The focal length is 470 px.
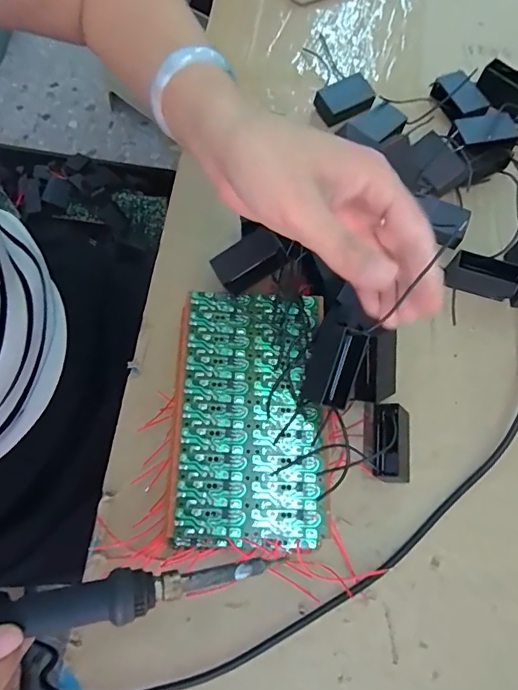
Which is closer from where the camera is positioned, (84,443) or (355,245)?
(355,245)

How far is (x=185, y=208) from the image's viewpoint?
40.2 cm

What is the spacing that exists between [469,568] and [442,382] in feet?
0.41

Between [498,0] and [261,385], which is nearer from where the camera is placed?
[261,385]

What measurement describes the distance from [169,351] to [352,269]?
17.6 centimetres

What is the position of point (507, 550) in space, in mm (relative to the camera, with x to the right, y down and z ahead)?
(163, 135, 309)

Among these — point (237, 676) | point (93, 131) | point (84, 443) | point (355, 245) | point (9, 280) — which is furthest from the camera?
point (93, 131)

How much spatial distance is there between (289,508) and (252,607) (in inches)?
2.82

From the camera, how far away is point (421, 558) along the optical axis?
0.31m

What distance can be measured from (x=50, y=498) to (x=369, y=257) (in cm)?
34.6

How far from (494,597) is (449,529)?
0.153ft

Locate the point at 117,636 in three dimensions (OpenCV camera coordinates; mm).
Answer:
(-86, 177, 285)

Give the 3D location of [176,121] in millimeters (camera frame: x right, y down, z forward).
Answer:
(-49, -134, 281)

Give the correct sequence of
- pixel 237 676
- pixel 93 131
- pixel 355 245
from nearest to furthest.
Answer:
pixel 355 245, pixel 237 676, pixel 93 131

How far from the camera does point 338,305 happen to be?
0.33 metres

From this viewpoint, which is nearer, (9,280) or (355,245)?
(355,245)

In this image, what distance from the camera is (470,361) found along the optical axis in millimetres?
355

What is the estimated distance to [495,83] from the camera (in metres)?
0.42

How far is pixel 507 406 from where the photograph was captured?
1.122ft

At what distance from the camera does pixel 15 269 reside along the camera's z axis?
0.38 meters

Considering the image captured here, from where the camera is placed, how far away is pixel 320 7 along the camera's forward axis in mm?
475

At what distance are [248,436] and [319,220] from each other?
0.460ft

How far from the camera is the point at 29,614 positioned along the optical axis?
195mm
